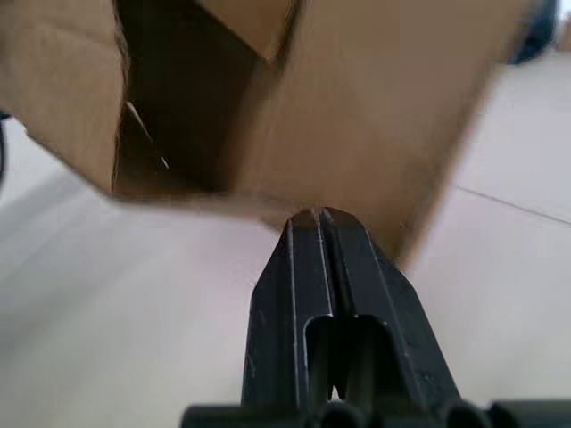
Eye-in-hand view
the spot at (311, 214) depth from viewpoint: 8.2 centimeters
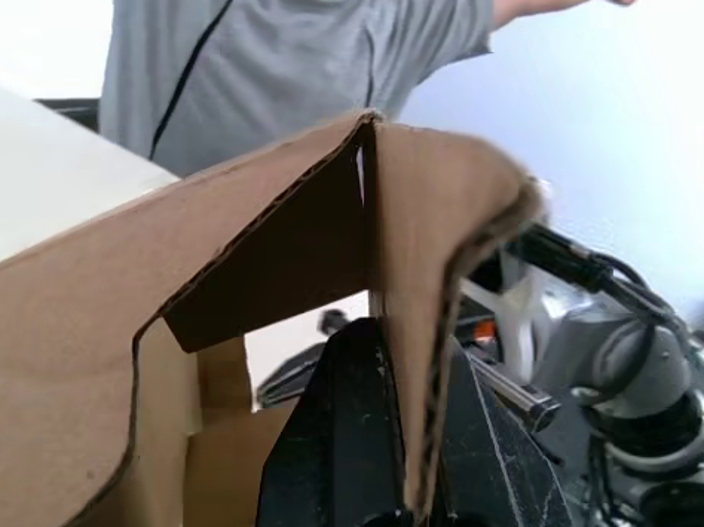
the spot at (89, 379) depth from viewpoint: 6.5 centimeters
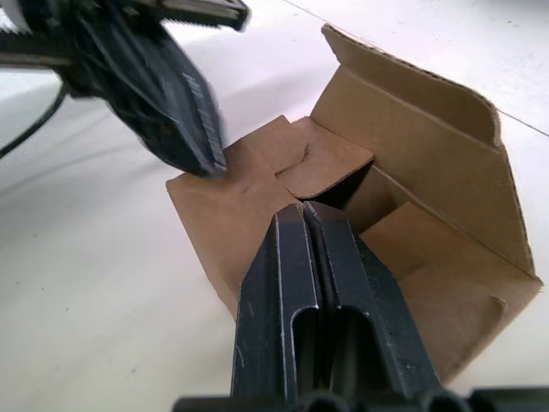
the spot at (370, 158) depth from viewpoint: 12.4 centimeters
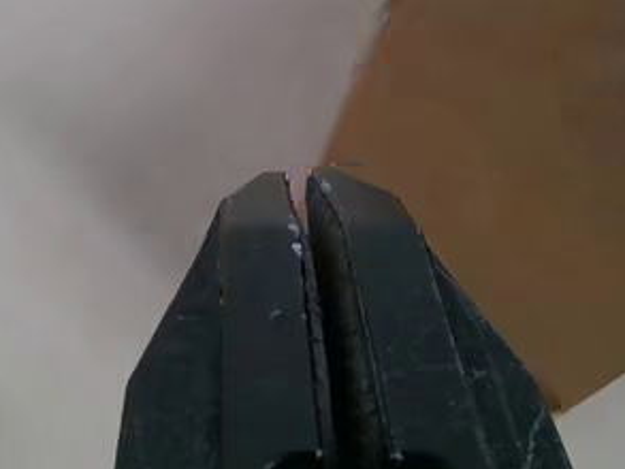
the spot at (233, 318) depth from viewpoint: 6.8 centimeters
